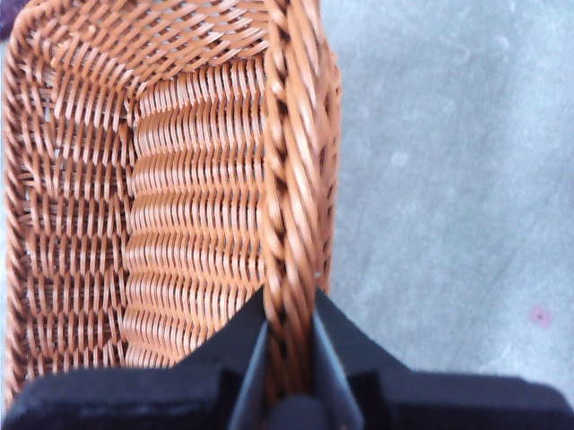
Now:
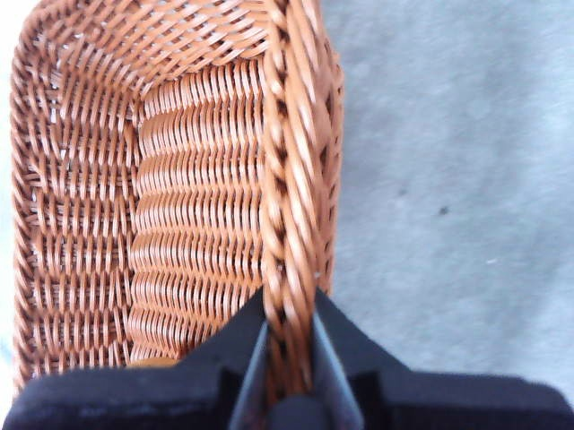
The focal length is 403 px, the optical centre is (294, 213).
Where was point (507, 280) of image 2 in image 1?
[339, 269]
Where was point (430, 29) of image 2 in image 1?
hidden
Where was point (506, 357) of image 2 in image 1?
hidden
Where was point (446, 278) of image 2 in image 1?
hidden
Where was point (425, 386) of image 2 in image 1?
on the gripper
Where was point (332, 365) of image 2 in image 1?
on the gripper
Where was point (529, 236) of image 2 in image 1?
[352, 235]
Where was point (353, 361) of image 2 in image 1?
on the gripper
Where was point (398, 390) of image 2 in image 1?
on the gripper
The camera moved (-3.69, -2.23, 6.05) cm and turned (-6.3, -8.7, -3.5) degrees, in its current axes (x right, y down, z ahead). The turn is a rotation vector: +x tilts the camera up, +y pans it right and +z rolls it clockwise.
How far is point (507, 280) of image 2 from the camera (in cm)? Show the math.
In image 1: (339, 269)
Lens distortion: small
With the camera's turn undone = (339, 269) rotated by (6.3, 8.7, 3.5) degrees = (400, 230)
Shift in x = 400 - 507 = -107 px
Pixels from centre = 400 - 294 = 106 px
Depth = (focal length × move right - pixels from centre × move ahead) / shift = (403 × (-3.69) - 106 × 6.05) / (-107) = (-1487.07 - 641.3) / (-107) = -2128.37 / (-107) = 19.9 cm
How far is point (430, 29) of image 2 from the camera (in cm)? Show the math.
In image 1: hidden, so can't triangulate
Depth ≈ 23.4 cm
